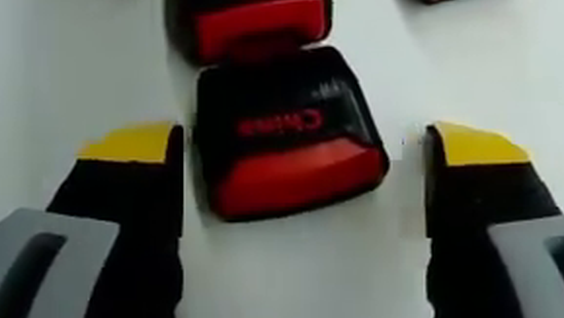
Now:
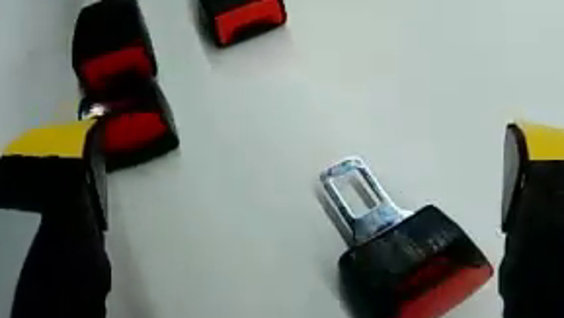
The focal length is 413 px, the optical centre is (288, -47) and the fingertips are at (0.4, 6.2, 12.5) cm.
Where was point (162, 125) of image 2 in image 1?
[360, 148]
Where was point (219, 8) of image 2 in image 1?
out of view
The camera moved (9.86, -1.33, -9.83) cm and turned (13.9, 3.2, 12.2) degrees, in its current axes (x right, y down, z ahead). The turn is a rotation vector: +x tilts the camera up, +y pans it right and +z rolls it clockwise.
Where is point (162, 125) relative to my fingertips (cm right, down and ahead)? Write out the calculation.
Same point in image 1: (360, 148)
Lens distortion: too large to triangulate
Estimated depth ≈ 19.0 cm
Right of the camera ≈ -6.4 cm
Down from the camera ≈ 8.8 cm
From the fingertips = (right, down, depth) - fingertips = (-6.4, 8.8, 19.0) - (0.4, 6.2, 12.5) = (-6.8, 2.6, 6.5) cm
Between the fingers? no
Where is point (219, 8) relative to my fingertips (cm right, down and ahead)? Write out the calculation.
Same point in image 1: out of view, so can't triangulate
Estimated depth ≈ 24.7 cm
Right of the camera = (x - centre x) * depth / focal length = (219 - 288) * 24.7 / 413 = -4.1 cm
Down from the camera = (y - centre y) * depth / focal length = (8 - (-47)) * 24.7 / 413 = 3.3 cm
From the fingertips = (right, down, depth) - fingertips = (-4.1, 3.3, 24.7) - (0.4, 6.2, 12.5) = (-4.5, -2.9, 12.2) cm
Between the fingers? no
